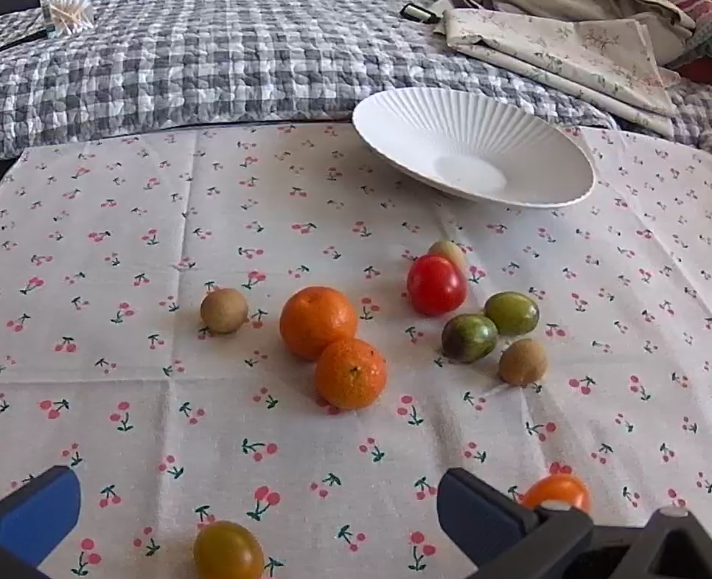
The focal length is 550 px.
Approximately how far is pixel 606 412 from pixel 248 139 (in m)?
0.387

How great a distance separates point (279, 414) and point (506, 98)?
44.9 centimetres

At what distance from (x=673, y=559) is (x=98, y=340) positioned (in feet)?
1.018

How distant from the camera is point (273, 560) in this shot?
0.725 feet

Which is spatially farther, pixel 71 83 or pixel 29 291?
pixel 71 83

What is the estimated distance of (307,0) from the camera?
2.589 feet

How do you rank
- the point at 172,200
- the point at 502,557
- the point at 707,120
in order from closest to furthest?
the point at 502,557, the point at 172,200, the point at 707,120

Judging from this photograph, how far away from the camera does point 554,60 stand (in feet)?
1.924

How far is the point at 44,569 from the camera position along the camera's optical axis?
0.647 feet

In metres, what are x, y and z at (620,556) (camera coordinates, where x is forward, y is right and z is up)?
(0.080, 0.049, -0.044)

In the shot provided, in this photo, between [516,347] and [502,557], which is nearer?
[502,557]

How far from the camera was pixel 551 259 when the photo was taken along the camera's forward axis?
1.336ft

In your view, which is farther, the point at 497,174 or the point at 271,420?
the point at 497,174

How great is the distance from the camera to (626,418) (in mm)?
296

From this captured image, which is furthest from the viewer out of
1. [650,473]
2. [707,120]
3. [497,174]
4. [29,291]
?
[707,120]

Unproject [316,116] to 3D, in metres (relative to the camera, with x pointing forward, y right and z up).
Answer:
(0.530, -0.035, 0.173)

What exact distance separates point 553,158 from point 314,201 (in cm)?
23.0

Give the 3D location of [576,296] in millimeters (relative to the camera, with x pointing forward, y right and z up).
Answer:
(377, 161, -2)

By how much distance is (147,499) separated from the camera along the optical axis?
0.234 m

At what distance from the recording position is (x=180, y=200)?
1.381 feet

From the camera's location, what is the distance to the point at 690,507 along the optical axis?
0.252 m

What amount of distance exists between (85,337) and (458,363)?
225mm

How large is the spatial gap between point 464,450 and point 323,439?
0.241 ft
